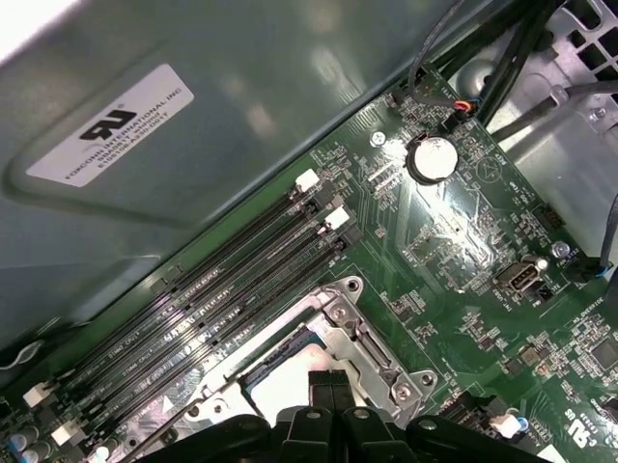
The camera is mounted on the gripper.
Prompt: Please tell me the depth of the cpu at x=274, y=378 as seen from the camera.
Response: It's roughly 17.0 centimeters from the lens.

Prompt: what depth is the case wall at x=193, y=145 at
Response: About 9.7 centimeters from the camera.

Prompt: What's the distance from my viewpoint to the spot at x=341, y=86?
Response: 14.0 centimeters or so.

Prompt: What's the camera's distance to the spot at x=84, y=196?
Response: 8.1 centimeters.

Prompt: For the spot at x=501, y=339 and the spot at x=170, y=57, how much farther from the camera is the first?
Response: The spot at x=501, y=339 sits 11.6 centimeters further back.

